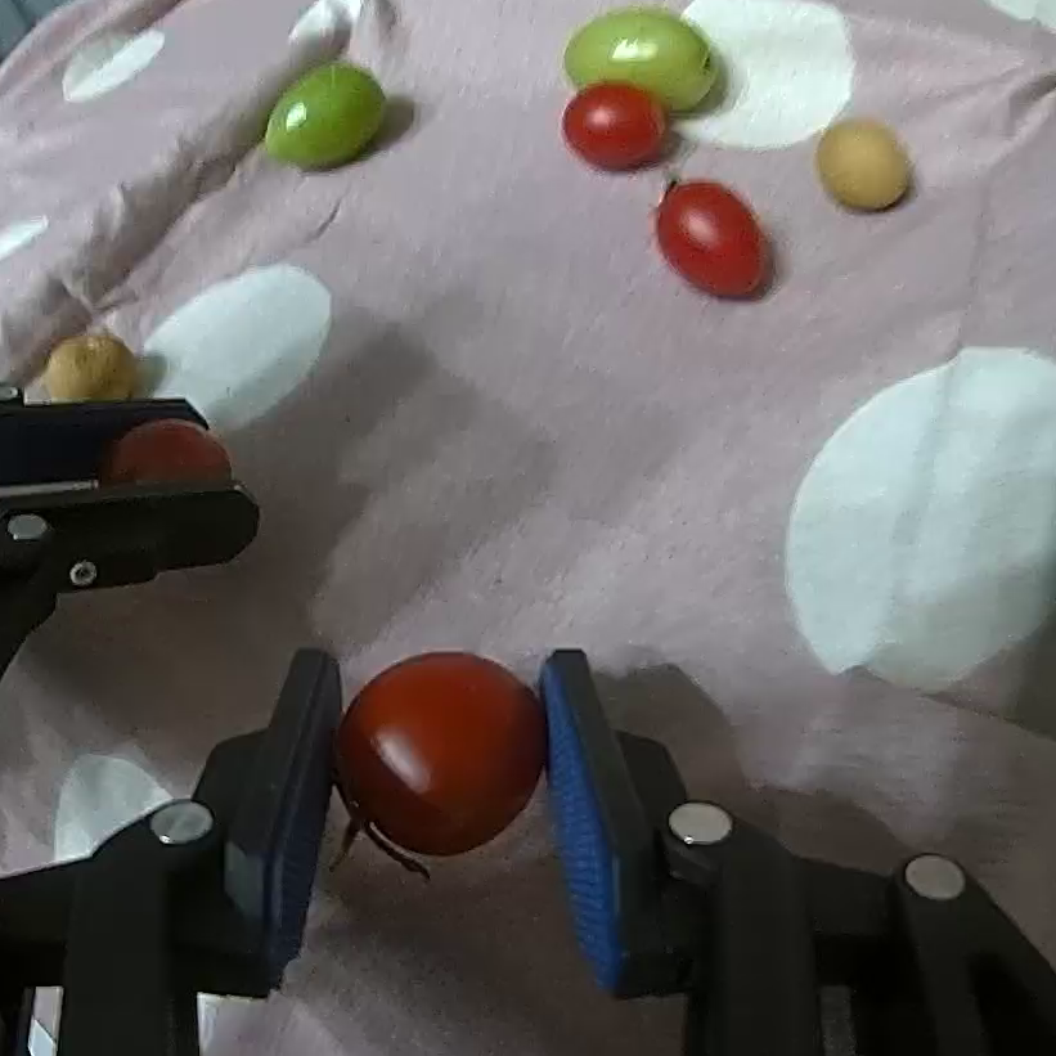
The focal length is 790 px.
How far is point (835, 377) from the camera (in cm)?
15.5
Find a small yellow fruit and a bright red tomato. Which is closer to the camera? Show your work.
Small yellow fruit: at (89, 371), depth ≈ 21.6 cm
Bright red tomato: at (445, 741), depth ≈ 10.2 cm
Depths: 10.2 < 21.6
Closer: bright red tomato
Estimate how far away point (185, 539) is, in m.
0.147
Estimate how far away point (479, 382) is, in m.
0.197
